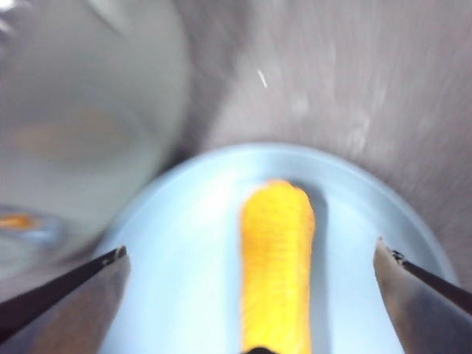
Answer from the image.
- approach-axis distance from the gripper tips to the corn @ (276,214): 4.8 cm.
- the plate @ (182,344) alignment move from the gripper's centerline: 1.9 cm left, then 0.2 cm down.
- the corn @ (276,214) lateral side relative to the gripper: Right.
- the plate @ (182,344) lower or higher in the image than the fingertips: Lower.
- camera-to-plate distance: 9.6 cm.
